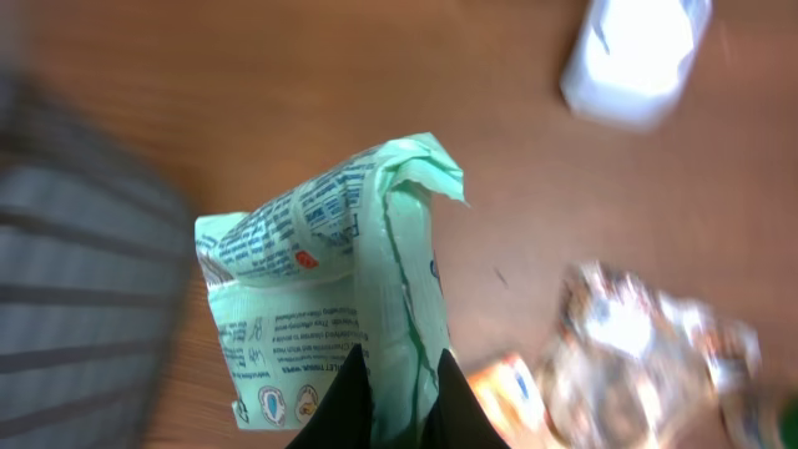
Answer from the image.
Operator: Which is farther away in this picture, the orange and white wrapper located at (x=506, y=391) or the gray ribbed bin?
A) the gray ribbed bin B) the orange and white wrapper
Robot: A)
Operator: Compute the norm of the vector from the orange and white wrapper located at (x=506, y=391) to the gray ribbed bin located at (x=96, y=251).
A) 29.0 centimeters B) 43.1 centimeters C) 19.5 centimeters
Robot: B)
